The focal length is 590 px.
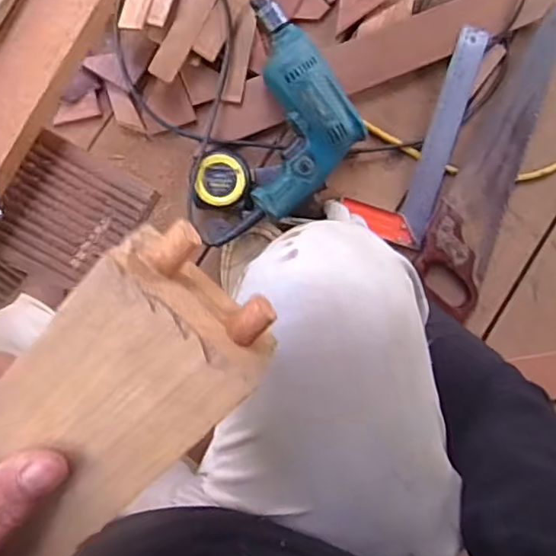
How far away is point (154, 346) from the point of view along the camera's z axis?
0.691 ft

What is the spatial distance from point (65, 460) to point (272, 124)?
0.580 meters

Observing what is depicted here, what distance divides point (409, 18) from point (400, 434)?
1.986 feet

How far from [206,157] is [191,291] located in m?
0.526

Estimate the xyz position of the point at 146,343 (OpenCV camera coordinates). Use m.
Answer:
(-0.046, 0.023, 0.210)

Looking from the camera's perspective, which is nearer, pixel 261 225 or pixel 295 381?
pixel 295 381

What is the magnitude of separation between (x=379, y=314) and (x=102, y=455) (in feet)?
0.570

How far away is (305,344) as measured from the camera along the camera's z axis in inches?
13.34

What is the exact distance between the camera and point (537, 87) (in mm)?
798

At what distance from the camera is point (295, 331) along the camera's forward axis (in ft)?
1.115

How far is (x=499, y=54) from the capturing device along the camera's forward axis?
791mm

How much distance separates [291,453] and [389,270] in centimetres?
12.6

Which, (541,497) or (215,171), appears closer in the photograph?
(541,497)

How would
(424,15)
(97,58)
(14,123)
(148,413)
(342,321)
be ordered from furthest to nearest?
(424,15) → (97,58) → (342,321) → (14,123) → (148,413)

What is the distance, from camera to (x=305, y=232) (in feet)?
1.232

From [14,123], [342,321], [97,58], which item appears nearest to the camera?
[14,123]

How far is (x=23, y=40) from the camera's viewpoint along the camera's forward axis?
265 millimetres

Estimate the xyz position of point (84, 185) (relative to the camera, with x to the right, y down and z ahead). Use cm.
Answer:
(-9.7, -4.7, 29.6)

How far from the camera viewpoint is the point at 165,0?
682mm

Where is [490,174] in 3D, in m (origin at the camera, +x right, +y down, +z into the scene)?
(0.291, -0.142, 0.801)

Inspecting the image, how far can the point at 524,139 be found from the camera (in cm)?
80.8

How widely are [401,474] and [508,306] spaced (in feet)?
1.800

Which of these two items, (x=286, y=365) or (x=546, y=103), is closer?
(x=286, y=365)
